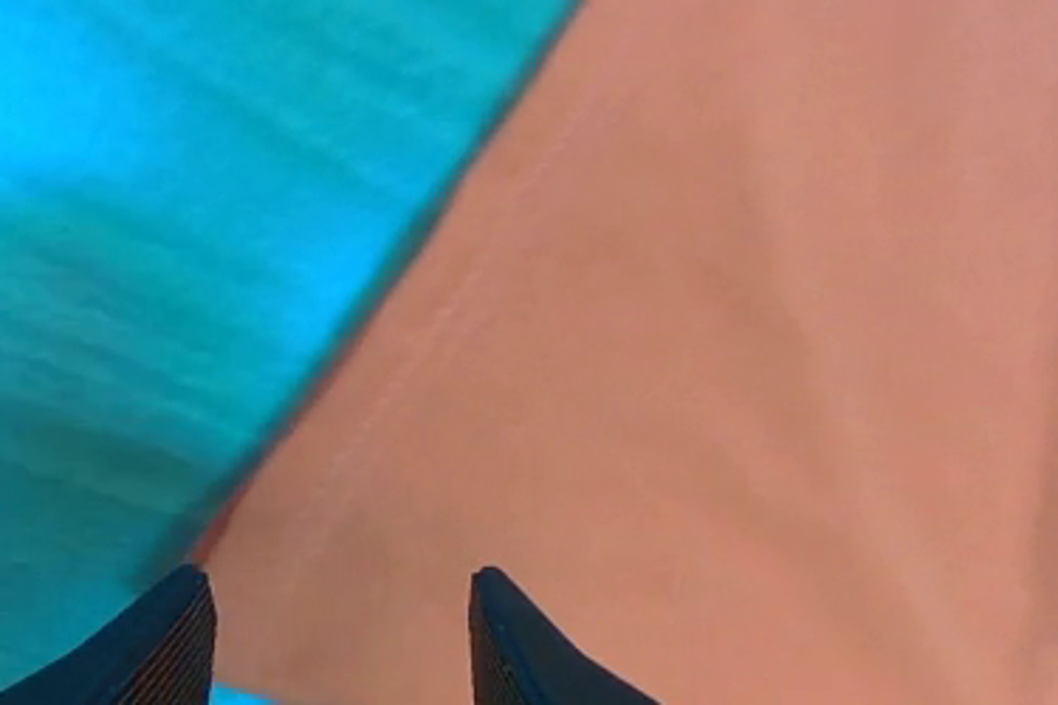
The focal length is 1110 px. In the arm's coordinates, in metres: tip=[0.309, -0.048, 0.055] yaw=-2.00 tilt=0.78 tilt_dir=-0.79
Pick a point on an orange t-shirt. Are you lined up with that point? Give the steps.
Orange t-shirt: pixel (828, 345)
Where the gripper would land if it went straight down: (252, 507)
Offset right in the picture ≈ 0.123 m
Offset up in the picture ≈ 0.026 m
Picture right, in the arm's axes = (cos(yaw), sin(yaw)) = (cos(-2.00), sin(-2.00)) = (-0.416, -0.909)
Picture up, in the arm's axes = (-sin(yaw), cos(yaw)) = (0.909, -0.416)
Move = offset right × picture right + offset up × picture up = 0.123 × (-0.416, -0.909) + 0.026 × (0.909, -0.416) = (-0.028, -0.123) m
Target = tip + move = (0.309, -0.048) + (-0.028, -0.123) = (0.281, -0.171) m
Distance to move = √((-0.028)² + (-0.123)²) = 0.126 m
Lined up (within 0.02 m)? 0.126 ≥ 0.02, so no
